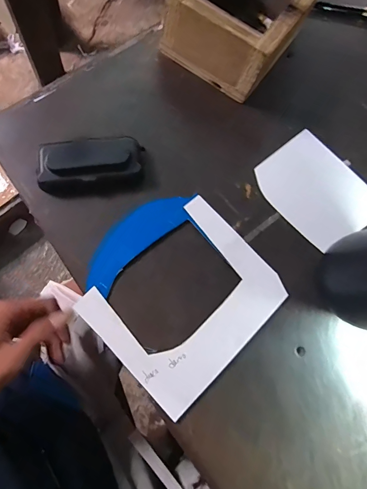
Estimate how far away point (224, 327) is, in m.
0.32
